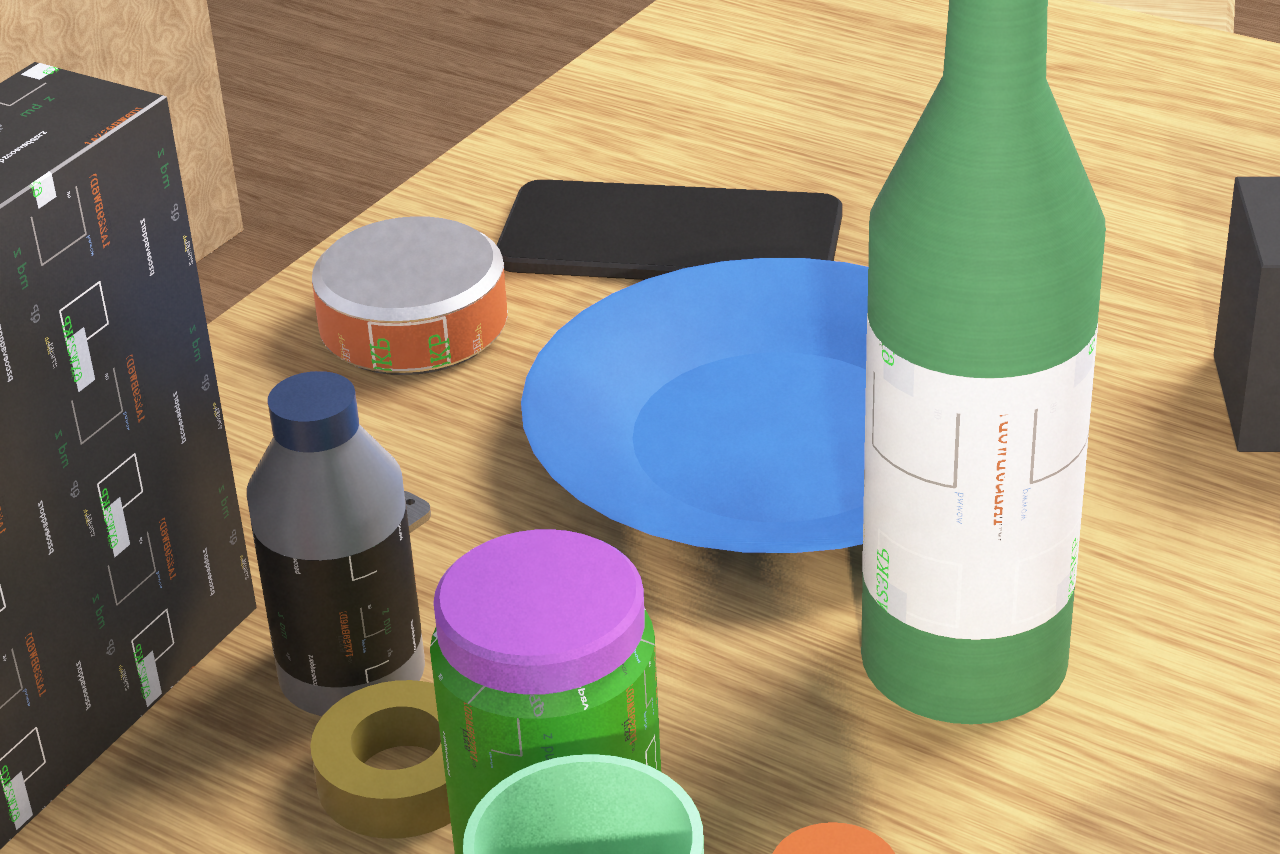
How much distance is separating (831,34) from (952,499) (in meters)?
0.555

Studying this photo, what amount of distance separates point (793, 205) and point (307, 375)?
370 mm

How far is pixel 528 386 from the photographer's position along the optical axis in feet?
3.236

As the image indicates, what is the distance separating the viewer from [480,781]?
0.709 m

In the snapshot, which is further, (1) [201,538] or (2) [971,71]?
(1) [201,538]

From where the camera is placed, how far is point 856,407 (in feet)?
3.281

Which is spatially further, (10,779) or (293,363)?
(293,363)

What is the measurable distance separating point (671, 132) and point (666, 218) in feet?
0.326

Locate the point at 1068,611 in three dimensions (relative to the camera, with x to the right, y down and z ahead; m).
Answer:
(0.152, 0.066, 0.843)

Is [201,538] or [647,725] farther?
[201,538]

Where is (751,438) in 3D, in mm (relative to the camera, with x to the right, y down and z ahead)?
(46, 5, 985)

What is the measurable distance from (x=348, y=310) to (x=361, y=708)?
24.2cm

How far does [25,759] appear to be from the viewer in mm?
813

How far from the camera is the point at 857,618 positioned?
0.896m

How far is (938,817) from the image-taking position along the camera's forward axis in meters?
0.810

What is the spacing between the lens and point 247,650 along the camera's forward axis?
89.5cm

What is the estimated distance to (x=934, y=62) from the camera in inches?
49.61
